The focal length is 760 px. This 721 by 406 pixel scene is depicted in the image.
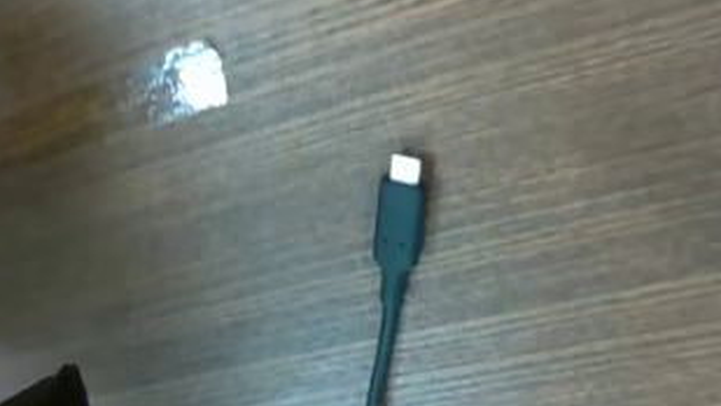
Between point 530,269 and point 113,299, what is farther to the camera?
point 113,299

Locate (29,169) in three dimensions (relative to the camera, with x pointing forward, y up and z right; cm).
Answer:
(22.8, 1.0, -9.6)

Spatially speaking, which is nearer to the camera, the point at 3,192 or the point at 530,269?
the point at 530,269

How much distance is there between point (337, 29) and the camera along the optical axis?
18.9cm

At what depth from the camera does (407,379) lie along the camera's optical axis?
0.700 ft

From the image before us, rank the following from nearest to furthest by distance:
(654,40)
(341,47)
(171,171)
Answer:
(654,40)
(341,47)
(171,171)

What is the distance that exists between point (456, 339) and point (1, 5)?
0.156 metres

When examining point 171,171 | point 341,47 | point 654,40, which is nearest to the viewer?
point 654,40

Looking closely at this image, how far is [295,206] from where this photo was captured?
20.7cm

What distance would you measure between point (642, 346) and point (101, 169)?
155mm

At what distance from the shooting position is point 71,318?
0.240m

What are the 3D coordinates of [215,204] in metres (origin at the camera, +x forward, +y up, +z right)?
(0.214, 0.000, -0.039)

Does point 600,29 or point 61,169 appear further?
point 61,169

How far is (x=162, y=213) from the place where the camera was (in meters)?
0.219

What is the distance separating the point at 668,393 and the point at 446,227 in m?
0.071

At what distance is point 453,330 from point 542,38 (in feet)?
0.265

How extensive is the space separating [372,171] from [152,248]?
70mm

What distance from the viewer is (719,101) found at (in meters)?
0.168

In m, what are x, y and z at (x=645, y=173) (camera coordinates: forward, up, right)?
(0.178, 0.007, 0.069)

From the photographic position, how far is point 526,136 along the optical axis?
18.3 centimetres

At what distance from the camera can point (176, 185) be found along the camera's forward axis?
0.215 meters

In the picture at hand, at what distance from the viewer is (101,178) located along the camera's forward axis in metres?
0.222

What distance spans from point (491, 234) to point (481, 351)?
0.109 ft
